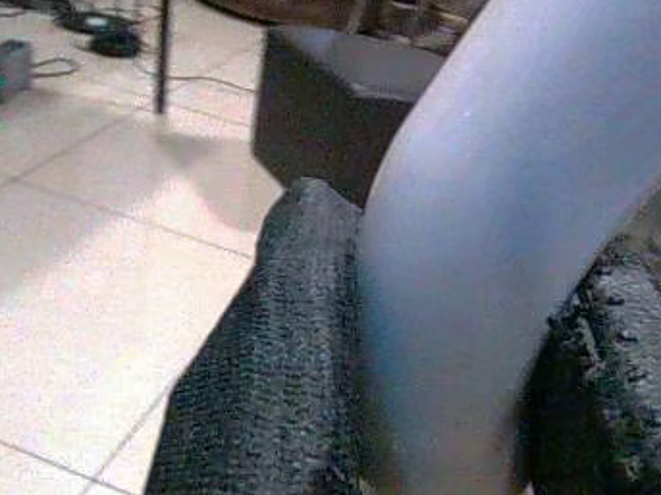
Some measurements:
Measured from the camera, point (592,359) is 67 mm away.
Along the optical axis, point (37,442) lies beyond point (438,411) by 844 mm.
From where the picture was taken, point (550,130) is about 65 mm away.
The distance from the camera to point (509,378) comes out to 73 mm.
